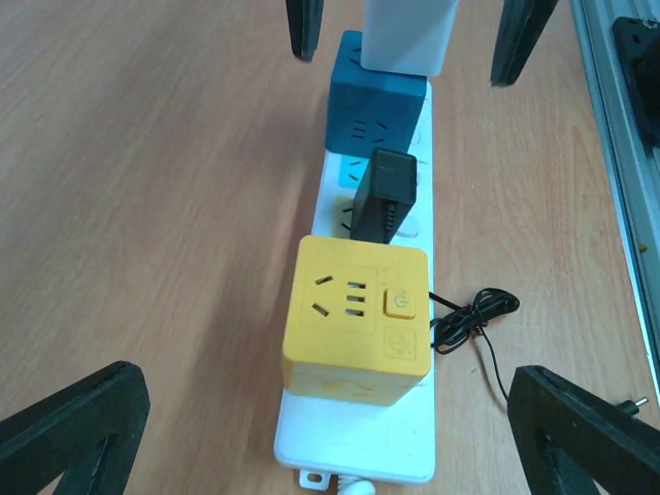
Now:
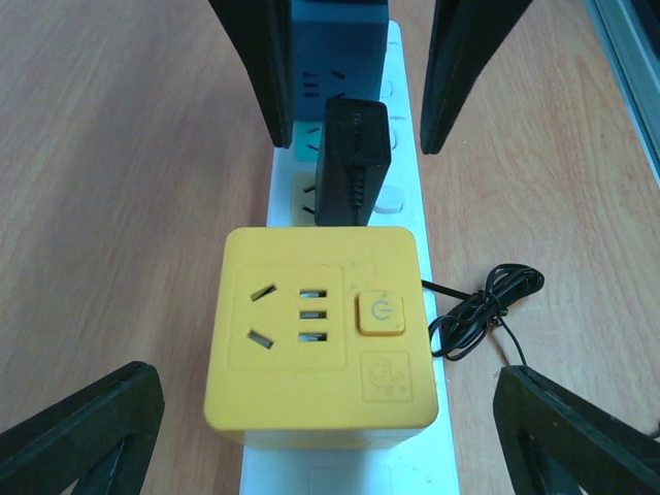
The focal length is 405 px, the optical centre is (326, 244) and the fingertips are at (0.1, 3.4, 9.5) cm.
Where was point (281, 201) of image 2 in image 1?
[323, 216]
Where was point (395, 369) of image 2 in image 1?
[405, 339]
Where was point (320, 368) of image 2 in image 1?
[358, 332]
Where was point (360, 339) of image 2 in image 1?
[385, 318]
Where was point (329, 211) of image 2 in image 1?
[364, 230]
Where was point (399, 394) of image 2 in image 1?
[406, 354]
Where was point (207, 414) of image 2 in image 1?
[285, 350]
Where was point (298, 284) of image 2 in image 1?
[347, 277]
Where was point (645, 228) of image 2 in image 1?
[606, 275]
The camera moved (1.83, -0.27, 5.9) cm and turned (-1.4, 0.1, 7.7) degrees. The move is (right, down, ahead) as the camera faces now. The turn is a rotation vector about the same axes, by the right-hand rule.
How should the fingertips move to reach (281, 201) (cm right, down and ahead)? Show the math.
In image 1: (323, 216)
Lens distortion: small
Corrected for the turn = (323, 216) rotated by (1.4, -0.1, -7.7) degrees = (318, 207)
Parallax in x = 318 - 281 = 37 px
Pixels from centre = 318 - 326 = -8 px
Depth = (focal length * move right - pixels from centre * move ahead) / parallax = (405 * 1.83 - (-8) * 5.9) / 37 = (741.15 - (-47.2)) / 37 = 788.35 / 37 = 21.3 cm
Right of the camera = (x - centre x) * depth / focal length = (281 - 326) * 21.3 / 405 = -2.4 cm
Down from the camera = (y - centre y) * depth / focal length = (201 - 244) * 21.3 / 405 = -2.3 cm
Offset = (right, down, depth) - fingertips = (-2.4, -2.3, 21.3) - (0.1, 3.4, 9.5) = (-2.5, -5.7, 11.8) cm
Between the fingers? no
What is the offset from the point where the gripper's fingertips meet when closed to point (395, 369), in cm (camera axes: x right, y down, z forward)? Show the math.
In image 1: (405, 339)
Lens distortion: small
Corrected for the turn = (405, 339) rotated by (1.4, -0.1, -7.7) degrees = (415, 317)
Parallax in y = 317 - 369 = -52 px
Pixels from centre = 317 - 244 = 73 px
Depth = (focal length * move down - pixels from centre * move ahead) / parallax = (405 * (-0.27) - 73 * 5.9) / (-52) = (-109.35 - 430.7) / (-52) = -540.05 / (-52) = 10.4 cm
Right of the camera = (x - centre x) * depth / focal length = (395 - 326) * 10.4 / 405 = 1.8 cm
Down from the camera = (y - centre y) * depth / focal length = (369 - 244) * 10.4 / 405 = 3.2 cm
Offset = (right, down, depth) - fingertips = (1.8, 3.2, 10.4) - (0.1, 3.4, 9.5) = (1.7, -0.2, 0.9) cm
Between the fingers? maybe
